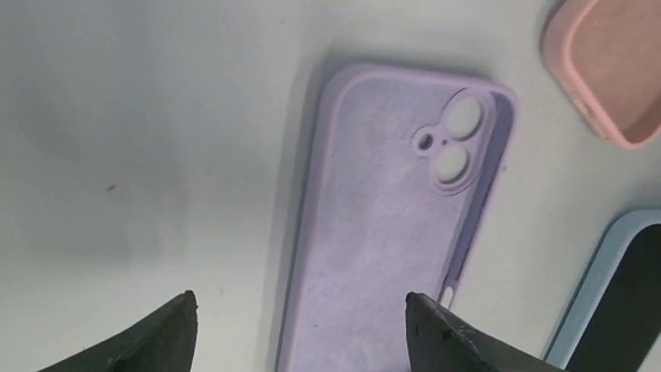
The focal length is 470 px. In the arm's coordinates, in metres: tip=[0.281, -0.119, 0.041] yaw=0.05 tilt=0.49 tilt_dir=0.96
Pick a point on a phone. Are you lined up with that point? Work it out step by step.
Phone: pixel (628, 296)
Going straight down, the gripper lands at: (273, 256)
Offset right in the image ≈ 0.194 m
Offset up in the image ≈ -0.057 m
Image right, in the arm's axes = (cos(yaw), sin(yaw)) = (cos(0.05), sin(0.05)) = (0.999, 0.050)
Image up, in the arm's axes = (-sin(yaw), cos(yaw)) = (-0.050, 0.999)
Move = offset right × image right + offset up × image up = 0.194 × (0.999, 0.050) + (-0.057) × (-0.050, 0.999) = (0.197, -0.047) m
Goal = tip + move = (0.281, -0.119) + (0.197, -0.047) = (0.478, -0.166) m
Length of the move = √(0.197² + (-0.047)²) = 0.203 m
Lined up (within 0.02 m)? 0.203 ≥ 0.02, so no
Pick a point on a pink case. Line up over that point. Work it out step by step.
Pink case: pixel (612, 48)
Going straight down, the gripper lands at: (273, 256)
Offset right in the image ≈ 0.135 m
Offset up in the image ≈ 0.069 m
Image right, in the arm's axes = (cos(yaw), sin(yaw)) = (cos(0.05), sin(0.05)) = (0.999, 0.050)
Image up, in the arm's axes = (-sin(yaw), cos(yaw)) = (-0.050, 0.999)
Move = offset right × image right + offset up × image up = 0.135 × (0.999, 0.050) + 0.069 × (-0.050, 0.999) = (0.131, 0.076) m
Goal = tip + move = (0.281, -0.119) + (0.131, 0.076) = (0.412, -0.043) m
Length of the move = √(0.131² + 0.076²) = 0.151 m
Lined up to begin with (within 0.02 m)? 0.151 ≥ 0.02, so no
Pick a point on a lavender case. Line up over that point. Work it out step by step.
Lavender case: pixel (392, 200)
Going straight down, the gripper lands at: (273, 256)
Offset right in the image ≈ 0.048 m
Offset up in the image ≈ 0.016 m
Image right, in the arm's axes = (cos(yaw), sin(yaw)) = (cos(0.05), sin(0.05)) = (0.999, 0.050)
Image up, in the arm's axes = (-sin(yaw), cos(yaw)) = (-0.050, 0.999)
Move = offset right × image right + offset up × image up = 0.048 × (0.999, 0.050) + 0.016 × (-0.050, 0.999) = (0.047, 0.018) m
Goal = tip + move = (0.281, -0.119) + (0.047, 0.018) = (0.328, -0.101) m
Length of the move = √(0.047² + 0.018²) = 0.050 m
Lined up to begin with (within 0.02 m)? 0.050 ≥ 0.02, so no
